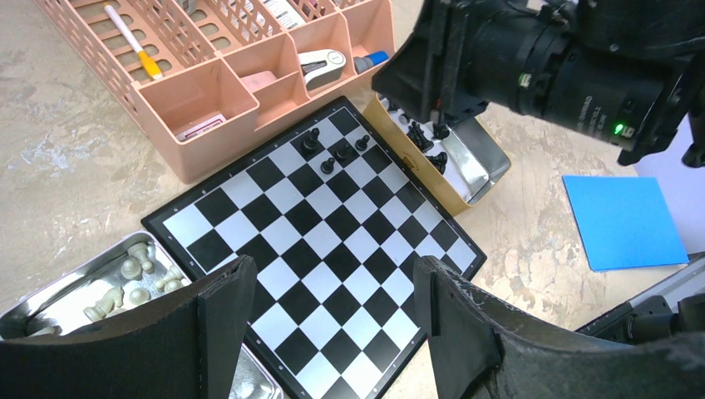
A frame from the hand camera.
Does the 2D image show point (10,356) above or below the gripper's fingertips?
below
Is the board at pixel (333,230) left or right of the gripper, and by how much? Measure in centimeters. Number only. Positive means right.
-1.9
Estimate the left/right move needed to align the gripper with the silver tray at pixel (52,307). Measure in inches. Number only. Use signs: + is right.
-9.6
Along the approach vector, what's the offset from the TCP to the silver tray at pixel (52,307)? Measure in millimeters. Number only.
51
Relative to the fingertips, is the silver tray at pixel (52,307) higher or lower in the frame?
lower
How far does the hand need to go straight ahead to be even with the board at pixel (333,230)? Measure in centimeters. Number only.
16.3
